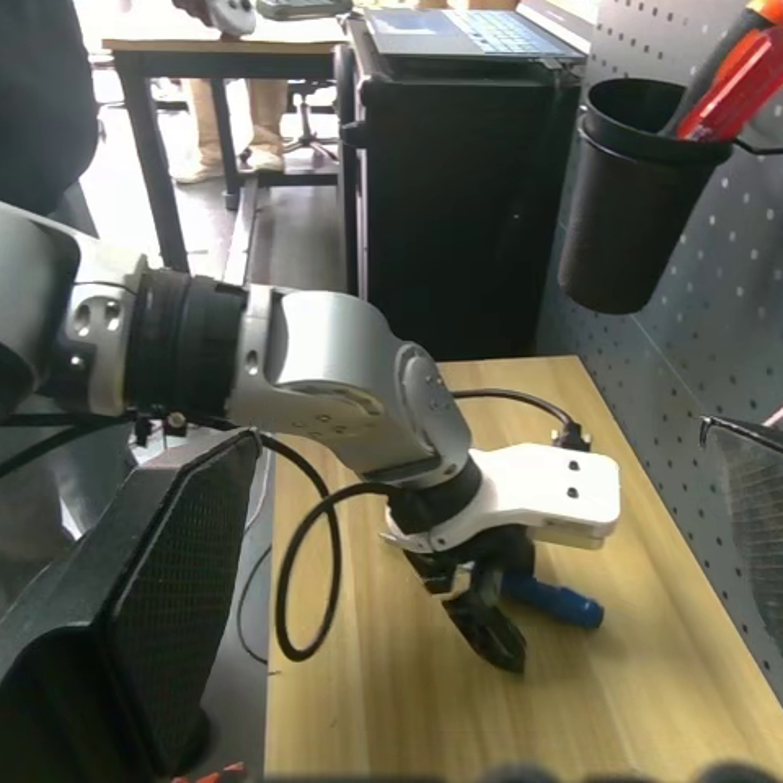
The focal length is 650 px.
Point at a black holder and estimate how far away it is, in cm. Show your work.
Pixel: (640, 180)
Opposite edges: (577, 165), (684, 225)
Size in pixels = √((684 − 577)² + (225 − 165)²) = 123 px
Actual size ≈ 7.2 cm
Depth = focal length × actual size ÷ size in pixels = 650 × 7.2 ÷ 123 = 38.0 cm
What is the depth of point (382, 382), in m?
0.274
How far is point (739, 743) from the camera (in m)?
0.364
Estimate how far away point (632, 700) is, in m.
0.382
